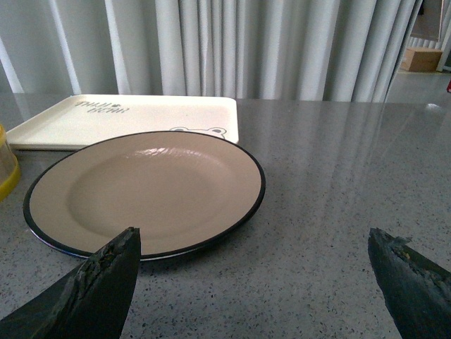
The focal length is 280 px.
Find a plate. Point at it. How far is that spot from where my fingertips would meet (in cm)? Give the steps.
Where the fingertips would meet: pixel (247, 236), depth ≈ 10.0 cm
Plate: pixel (187, 187), depth ≈ 32.6 cm
Ahead = object depth − fingertip depth = 32.6 − 10.0 = 22.6 cm
Right of the fingertips ≈ -5.3 cm
Down from the fingertips ≈ -0.6 cm
Total distance = √(ahead² + right² + down²) = √(22.6² + (-5.3)² + (-0.6)²) = 23.2 cm
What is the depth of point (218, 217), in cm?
24.4
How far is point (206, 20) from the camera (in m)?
0.599
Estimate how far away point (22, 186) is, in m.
0.351
